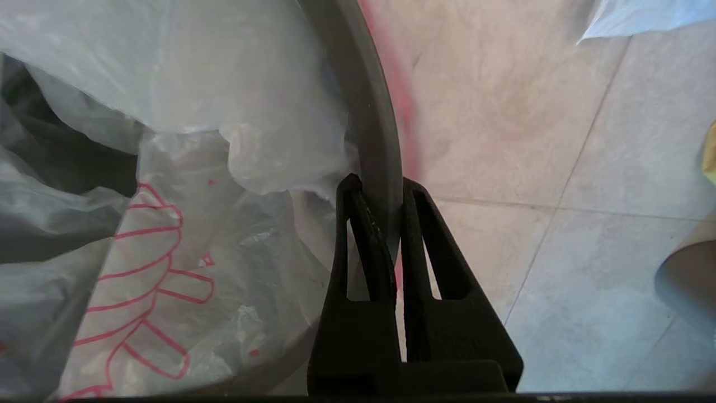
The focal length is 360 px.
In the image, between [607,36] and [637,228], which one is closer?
[607,36]

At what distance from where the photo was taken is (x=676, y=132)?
42.7 cm

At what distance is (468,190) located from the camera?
17.49 inches

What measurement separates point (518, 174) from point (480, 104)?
107 millimetres

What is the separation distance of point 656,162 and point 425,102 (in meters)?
0.312

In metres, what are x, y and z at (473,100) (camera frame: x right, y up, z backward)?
(0.122, 0.110, -0.389)

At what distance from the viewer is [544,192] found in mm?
455

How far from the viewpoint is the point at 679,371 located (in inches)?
25.44

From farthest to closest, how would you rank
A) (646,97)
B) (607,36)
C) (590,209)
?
(590,209)
(646,97)
(607,36)

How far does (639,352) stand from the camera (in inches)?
24.28

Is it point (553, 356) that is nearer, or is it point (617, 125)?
point (617, 125)

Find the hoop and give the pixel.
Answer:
[370,129]

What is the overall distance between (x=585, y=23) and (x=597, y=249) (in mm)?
311

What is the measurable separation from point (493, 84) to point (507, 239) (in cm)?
21.2

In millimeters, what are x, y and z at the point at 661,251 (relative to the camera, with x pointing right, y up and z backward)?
(437, -71, -520)

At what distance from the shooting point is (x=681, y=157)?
446 millimetres

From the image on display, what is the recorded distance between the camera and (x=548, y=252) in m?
0.504

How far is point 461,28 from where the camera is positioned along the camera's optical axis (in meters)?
0.349
